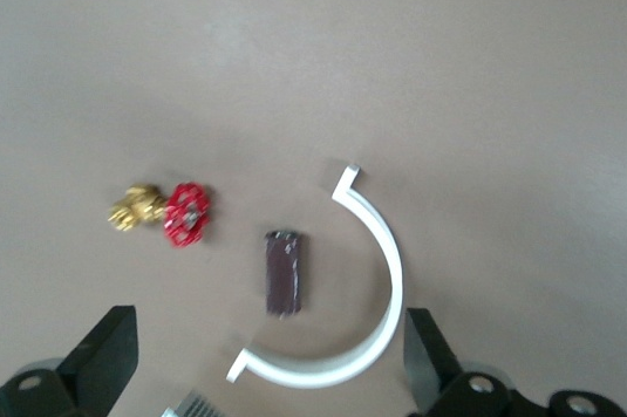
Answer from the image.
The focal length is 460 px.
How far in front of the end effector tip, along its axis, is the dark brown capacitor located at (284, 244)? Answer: 18.5 cm in the pointing direction.
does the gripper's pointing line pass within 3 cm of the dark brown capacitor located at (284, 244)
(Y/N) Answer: Y
